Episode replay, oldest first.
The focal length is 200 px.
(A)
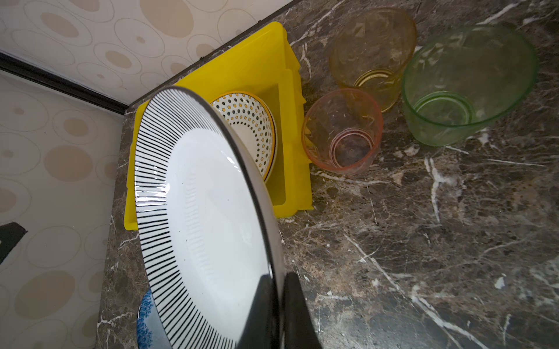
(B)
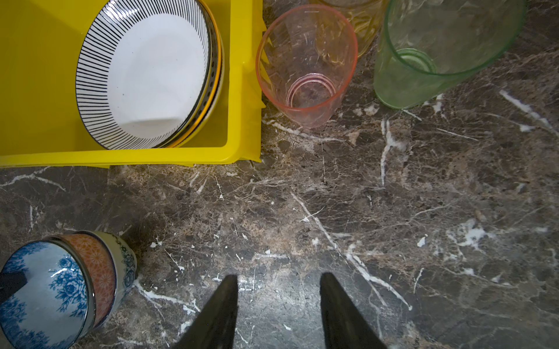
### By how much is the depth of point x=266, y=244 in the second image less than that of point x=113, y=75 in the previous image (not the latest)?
34.1 cm.

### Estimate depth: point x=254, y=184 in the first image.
Approx. 8.3 cm.

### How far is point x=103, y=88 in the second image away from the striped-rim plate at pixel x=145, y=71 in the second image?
Approx. 6.0 cm.

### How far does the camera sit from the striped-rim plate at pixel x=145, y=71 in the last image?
Approx. 27.8 cm.

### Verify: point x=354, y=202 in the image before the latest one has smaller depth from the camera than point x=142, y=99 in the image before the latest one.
Yes.

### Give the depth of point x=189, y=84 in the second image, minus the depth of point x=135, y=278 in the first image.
-23.8 cm.

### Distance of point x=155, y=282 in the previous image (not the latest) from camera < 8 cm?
No.

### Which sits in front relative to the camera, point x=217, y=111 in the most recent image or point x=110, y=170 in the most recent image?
Point x=217, y=111 in the most recent image.

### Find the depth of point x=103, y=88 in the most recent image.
Approx. 27.3 cm.

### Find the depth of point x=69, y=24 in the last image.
Approx. 32.7 cm.

